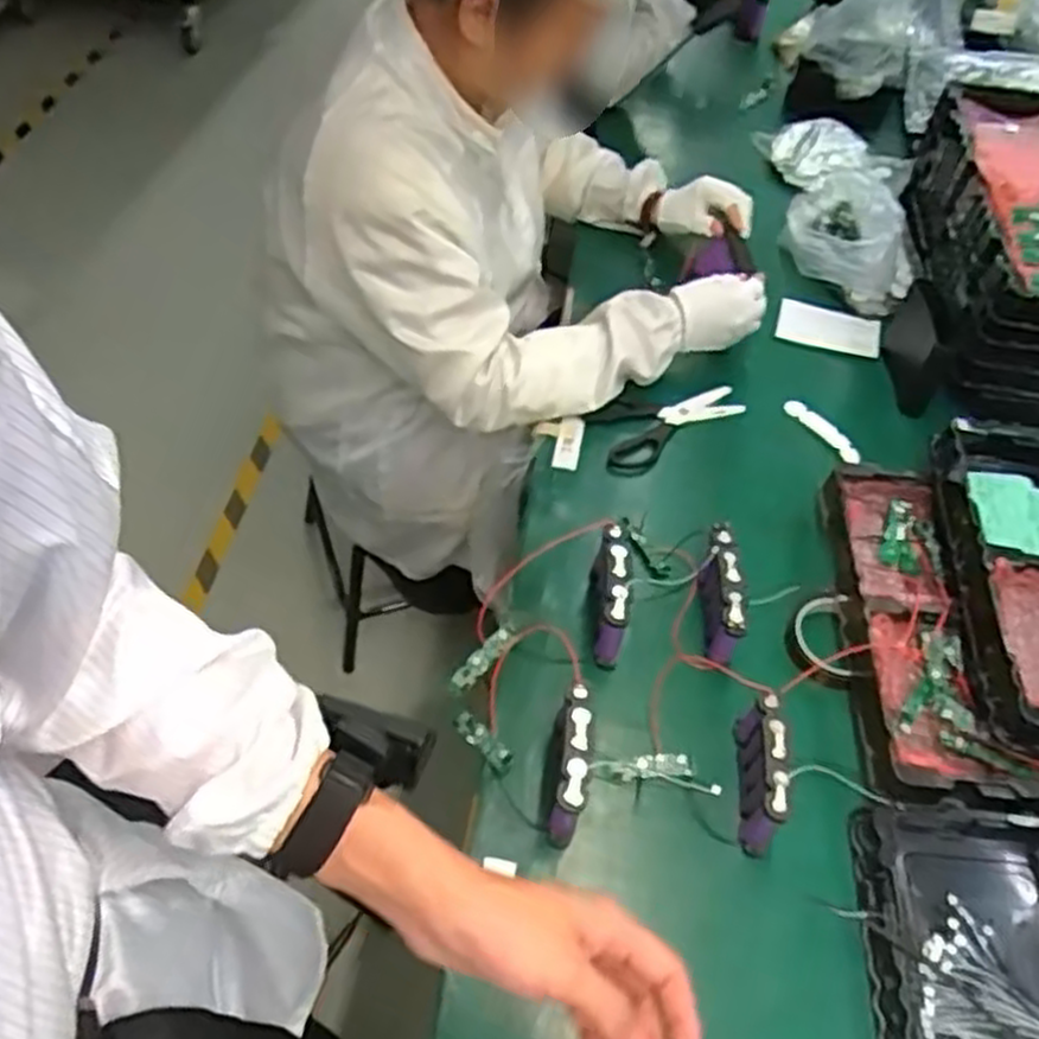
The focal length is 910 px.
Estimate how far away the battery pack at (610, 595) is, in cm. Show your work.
Opposite edges: (612, 523), (607, 669)
Actual span ≈ 13.7 cm
Apparent span = √((612 - 607)² + (669 - 523)²) = 146 px
Distance from the camera = focal length · actual span / apparent span = 910 · 13.7 / 146 = 85.4 cm
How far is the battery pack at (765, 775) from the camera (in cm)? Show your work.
Opposite edges: (760, 695), (765, 854)
Actual span ≈ 13.5 cm
Apparent span = √((765 - 760)² + (854 - 695)²) = 159 px
Distance from the camera = focal length · actual span / apparent span = 910 · 13.5 / 159 = 77.3 cm
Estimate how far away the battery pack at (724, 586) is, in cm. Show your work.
Opposite edges: (716, 523), (726, 664)
Actual span ≈ 13.4 cm
Apparent span = √((726 - 716)² + (664 - 523)²) = 141 px
Distance from the camera = focal length · actual span / apparent span = 910 · 13.4 / 141 = 86.5 cm
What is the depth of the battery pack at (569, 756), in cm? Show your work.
Opposite edges: (577, 682), (564, 849)
Actual span ≈ 13.9 cm
Apparent span = √((577 - 564)² + (849 - 682)²) = 168 px
Distance from the camera = focal length · actual span / apparent span = 910 · 13.9 / 168 = 75.3 cm
